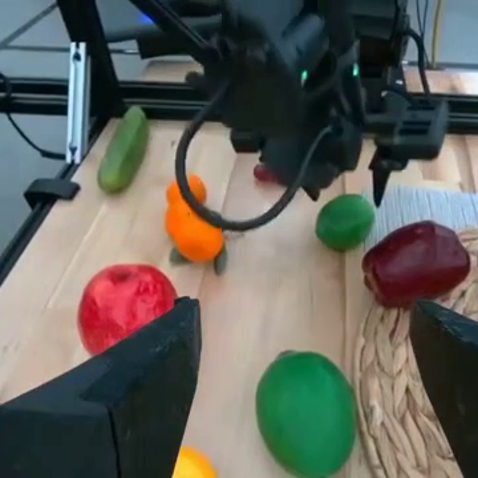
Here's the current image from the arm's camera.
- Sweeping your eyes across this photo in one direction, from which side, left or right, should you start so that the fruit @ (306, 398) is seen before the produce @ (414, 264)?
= left
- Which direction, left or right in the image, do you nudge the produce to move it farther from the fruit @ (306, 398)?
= right
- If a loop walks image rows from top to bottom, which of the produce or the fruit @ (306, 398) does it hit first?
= the produce
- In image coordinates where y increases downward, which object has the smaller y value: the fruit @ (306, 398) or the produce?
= the produce
